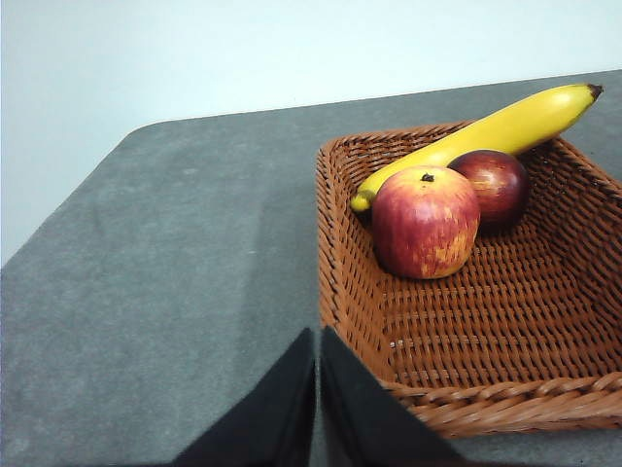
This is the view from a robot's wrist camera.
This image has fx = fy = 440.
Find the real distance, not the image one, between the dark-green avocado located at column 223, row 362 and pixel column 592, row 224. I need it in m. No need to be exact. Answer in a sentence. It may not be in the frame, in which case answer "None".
None
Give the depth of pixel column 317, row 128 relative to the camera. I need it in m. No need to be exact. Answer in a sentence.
Along the camera's viewing axis, pixel column 317, row 128 is 0.62 m out.
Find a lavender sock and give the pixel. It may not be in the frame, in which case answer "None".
None
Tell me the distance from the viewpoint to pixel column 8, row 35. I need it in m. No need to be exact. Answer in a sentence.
From the lens, pixel column 8, row 35 is about 0.62 m away.
